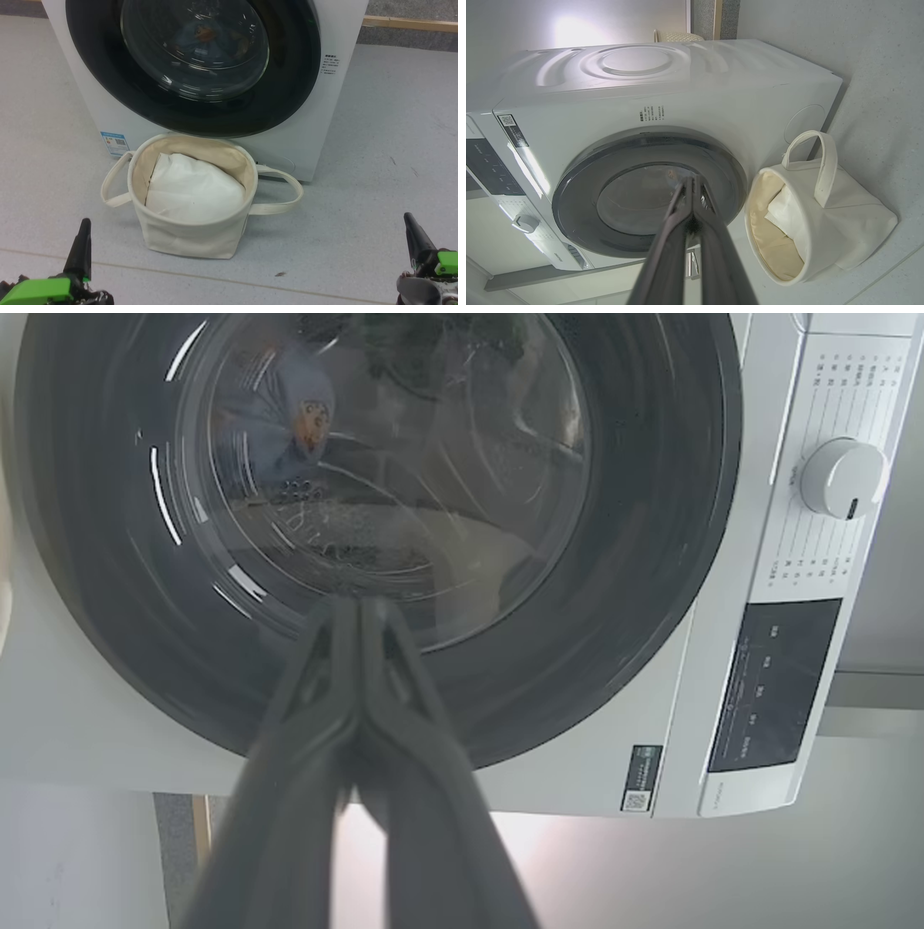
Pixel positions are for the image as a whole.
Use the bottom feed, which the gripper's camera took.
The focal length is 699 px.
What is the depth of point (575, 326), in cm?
45.3
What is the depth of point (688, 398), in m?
0.43
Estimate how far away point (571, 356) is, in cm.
46.4
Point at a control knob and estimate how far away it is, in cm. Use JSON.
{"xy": [840, 476], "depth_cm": 44.9}
